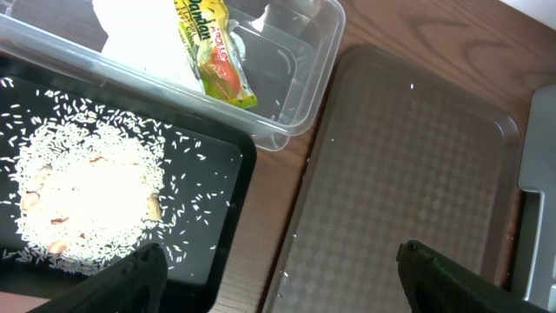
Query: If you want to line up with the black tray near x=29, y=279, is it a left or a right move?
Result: Left!
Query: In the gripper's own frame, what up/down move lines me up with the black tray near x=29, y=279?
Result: Down 14.5 centimeters.
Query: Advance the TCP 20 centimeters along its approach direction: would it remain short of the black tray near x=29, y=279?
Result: No.
